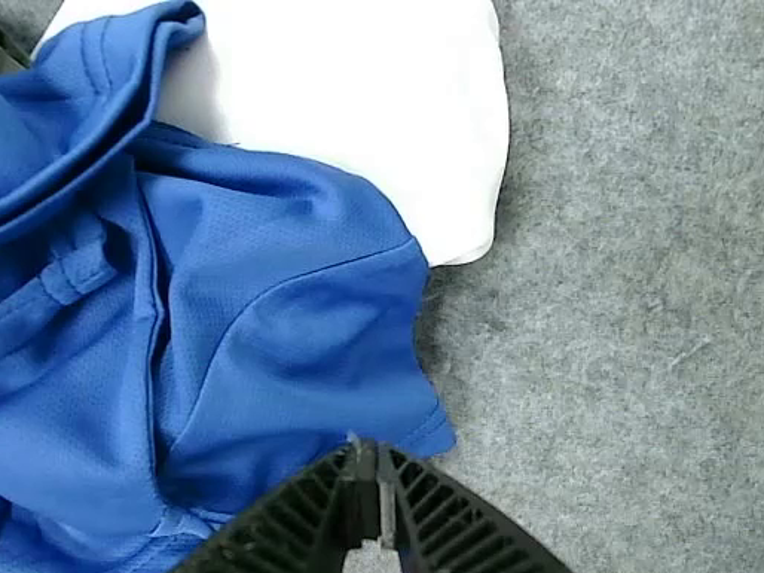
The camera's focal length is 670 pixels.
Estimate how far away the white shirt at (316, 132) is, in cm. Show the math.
Real size ~ 10.0 cm
Opposite edges: (193, 132), (507, 132)
Size in the image = 507 - 193 = 314 px
Depth = focal length * real size / size in the image = 670 * 10.0 / 314 = 21.3 cm
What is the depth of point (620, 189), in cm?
26.0
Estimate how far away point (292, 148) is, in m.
0.208
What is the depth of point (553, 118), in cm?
25.7
